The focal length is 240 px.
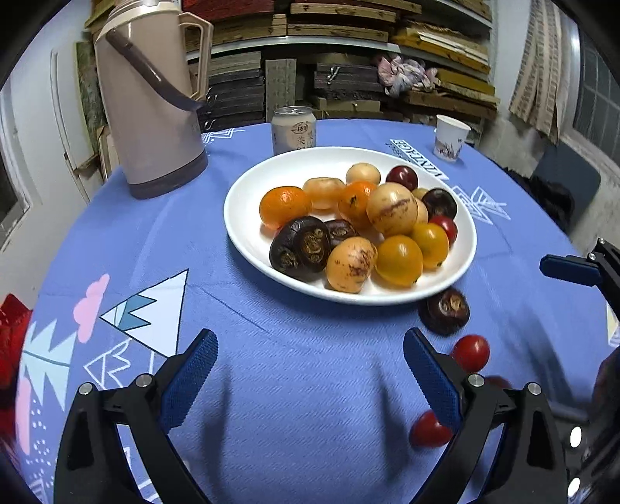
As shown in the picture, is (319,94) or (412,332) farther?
(319,94)

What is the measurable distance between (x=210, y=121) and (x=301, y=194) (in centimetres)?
125.5

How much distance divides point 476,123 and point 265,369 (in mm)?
1806

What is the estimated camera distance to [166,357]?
0.150 m

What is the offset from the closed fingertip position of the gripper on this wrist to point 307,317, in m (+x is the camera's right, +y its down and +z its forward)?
(-0.002, 0.006, 0.046)

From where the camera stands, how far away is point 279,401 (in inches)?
5.30

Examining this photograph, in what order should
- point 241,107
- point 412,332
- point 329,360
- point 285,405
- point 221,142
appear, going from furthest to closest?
point 241,107 > point 221,142 > point 329,360 > point 285,405 > point 412,332

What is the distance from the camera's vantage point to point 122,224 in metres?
0.264

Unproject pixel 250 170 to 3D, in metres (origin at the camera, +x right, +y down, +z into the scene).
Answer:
(-0.071, -0.109, 0.259)

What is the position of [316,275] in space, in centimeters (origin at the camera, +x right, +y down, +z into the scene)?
(0.4, 0.9, 18.5)

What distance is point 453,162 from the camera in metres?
0.388

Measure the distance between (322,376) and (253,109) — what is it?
134.0cm

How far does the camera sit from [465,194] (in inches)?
11.99

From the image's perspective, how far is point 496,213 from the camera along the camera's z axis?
27.5 centimetres

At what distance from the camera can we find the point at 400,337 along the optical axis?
0.535 feet

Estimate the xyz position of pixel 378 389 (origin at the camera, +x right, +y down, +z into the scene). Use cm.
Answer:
(4.5, 8.4, 13.9)

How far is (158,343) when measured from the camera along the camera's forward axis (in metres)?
0.157

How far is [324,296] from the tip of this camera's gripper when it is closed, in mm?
23

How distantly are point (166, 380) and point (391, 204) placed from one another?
169 millimetres

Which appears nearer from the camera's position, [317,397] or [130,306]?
[317,397]

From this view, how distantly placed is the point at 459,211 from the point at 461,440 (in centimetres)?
24.6

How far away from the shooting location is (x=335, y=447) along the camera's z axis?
114 mm

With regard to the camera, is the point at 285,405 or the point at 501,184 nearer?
the point at 285,405

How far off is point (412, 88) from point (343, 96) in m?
0.391

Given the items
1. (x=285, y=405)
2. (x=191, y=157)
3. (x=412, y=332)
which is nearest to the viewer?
(x=412, y=332)

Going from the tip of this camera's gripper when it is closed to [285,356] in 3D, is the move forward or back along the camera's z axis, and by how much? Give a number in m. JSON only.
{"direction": "forward", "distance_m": 0.025}

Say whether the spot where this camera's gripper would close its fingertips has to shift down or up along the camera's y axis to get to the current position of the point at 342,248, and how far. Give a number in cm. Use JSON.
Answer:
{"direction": "up", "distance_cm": 4.5}
